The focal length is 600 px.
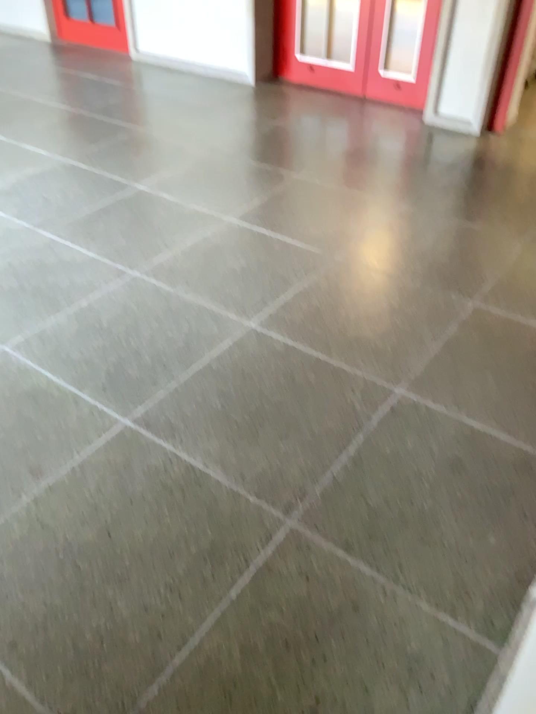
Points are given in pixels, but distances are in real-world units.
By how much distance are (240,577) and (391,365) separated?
1026 millimetres

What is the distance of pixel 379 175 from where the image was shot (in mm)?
3717

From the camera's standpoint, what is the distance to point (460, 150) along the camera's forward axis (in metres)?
4.13

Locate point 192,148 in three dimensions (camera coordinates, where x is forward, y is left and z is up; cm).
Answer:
(399, 50, 135)

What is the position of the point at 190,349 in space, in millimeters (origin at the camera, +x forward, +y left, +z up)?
(2324, 300, 3)

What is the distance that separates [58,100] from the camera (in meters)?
4.86

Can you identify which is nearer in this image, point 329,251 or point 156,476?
point 156,476

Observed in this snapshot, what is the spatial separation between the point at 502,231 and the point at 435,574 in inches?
84.4

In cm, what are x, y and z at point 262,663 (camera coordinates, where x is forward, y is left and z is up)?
(139, 1, -73)

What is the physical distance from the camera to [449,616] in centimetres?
148

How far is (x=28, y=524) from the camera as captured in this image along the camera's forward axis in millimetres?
1690

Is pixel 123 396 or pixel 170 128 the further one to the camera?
pixel 170 128

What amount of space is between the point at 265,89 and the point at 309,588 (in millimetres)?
4327

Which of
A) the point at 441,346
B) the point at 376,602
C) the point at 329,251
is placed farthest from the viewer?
the point at 329,251

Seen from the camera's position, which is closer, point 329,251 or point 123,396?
point 123,396

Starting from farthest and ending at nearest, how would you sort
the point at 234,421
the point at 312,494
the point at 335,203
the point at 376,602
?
the point at 335,203 → the point at 234,421 → the point at 312,494 → the point at 376,602

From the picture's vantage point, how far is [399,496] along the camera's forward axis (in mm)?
1771

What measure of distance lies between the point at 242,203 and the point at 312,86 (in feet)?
6.91

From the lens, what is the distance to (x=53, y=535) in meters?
1.66

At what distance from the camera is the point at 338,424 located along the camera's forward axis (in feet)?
6.60

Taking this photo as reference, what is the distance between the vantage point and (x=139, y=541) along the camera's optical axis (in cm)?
165

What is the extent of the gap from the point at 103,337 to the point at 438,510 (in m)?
1.41

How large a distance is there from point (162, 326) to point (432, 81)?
10.2 feet
